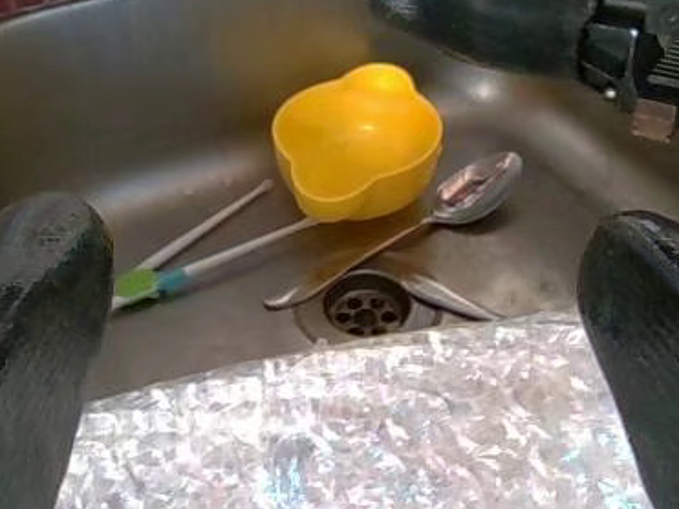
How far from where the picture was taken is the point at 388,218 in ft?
1.583

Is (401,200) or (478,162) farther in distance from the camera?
(478,162)

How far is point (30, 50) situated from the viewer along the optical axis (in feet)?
1.302

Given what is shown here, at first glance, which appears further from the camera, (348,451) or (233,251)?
(233,251)

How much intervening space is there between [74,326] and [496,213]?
43.0cm

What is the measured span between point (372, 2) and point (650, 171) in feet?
1.043

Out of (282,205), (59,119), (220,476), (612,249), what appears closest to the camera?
(612,249)

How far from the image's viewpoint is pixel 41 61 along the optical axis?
0.403 m

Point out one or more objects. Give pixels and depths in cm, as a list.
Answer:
- bubble wrap (401, 500): 13.0 cm

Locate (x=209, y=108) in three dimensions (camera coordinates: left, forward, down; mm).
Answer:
(87, 474, -95)

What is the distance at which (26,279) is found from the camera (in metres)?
0.074

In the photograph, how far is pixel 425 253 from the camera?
1.529ft

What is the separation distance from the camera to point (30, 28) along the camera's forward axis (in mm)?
392

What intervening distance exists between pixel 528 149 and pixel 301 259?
0.625ft

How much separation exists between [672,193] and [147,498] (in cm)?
41.4

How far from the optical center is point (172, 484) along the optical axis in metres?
0.127

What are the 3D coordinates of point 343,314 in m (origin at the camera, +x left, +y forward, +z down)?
(-0.001, 0.434, 0.035)

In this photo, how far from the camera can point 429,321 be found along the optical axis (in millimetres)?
430
